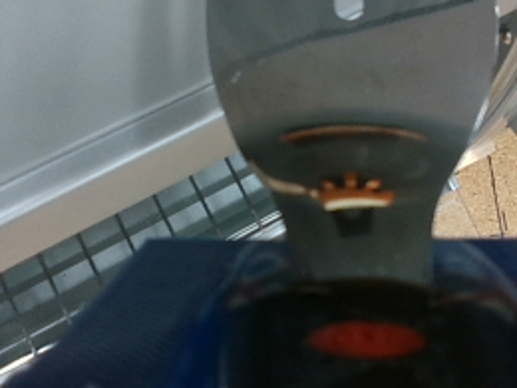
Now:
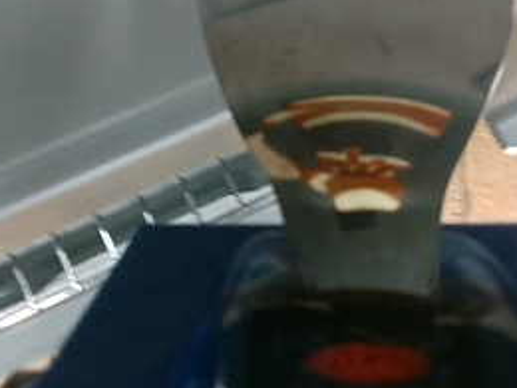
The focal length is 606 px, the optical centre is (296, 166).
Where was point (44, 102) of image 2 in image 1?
[143, 69]
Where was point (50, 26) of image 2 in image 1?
[146, 10]
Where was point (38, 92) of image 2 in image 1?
[138, 61]
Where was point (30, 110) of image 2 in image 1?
[132, 76]
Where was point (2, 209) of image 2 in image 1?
[109, 161]
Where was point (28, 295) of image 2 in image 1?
hidden
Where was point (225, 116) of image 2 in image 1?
hidden
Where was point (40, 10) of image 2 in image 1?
out of view
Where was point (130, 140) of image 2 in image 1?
[211, 100]
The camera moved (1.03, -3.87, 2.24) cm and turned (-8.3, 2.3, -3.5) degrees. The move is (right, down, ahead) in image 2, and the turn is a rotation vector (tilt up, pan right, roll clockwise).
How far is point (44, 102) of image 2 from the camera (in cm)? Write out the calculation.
Same point in image 1: (143, 69)
Lens distortion: small
With the camera's turn undone = (143, 69) rotated by (8.3, -2.3, 3.5) degrees = (120, -36)
Parallax in y = -36 - 102 = -138 px
Pixels from centre = -36 - 166 = -202 px
Depth = (focal length * move down - pixels from centre * move ahead) / parallax = (606 * (-3.87) - (-202) * 2.24) / (-138) = (-2345.22 - (-452.48)) / (-138) = -1892.74 / (-138) = 13.7 cm
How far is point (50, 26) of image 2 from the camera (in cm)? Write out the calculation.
Same point in image 1: (146, 10)
Lens distortion: small
With the camera's turn undone = (146, 10) rotated by (8.3, -2.3, 3.5) degrees = (125, -101)
Parallax in y = -101 - 26 = -127 px
Pixels from centre = -101 - 166 = -267 px
Depth = (focal length * move down - pixels from centre * move ahead) / parallax = (606 * (-3.87) - (-267) * 2.24) / (-127) = (-2345.22 - (-598.08)) / (-127) = -1747.14 / (-127) = 13.8 cm
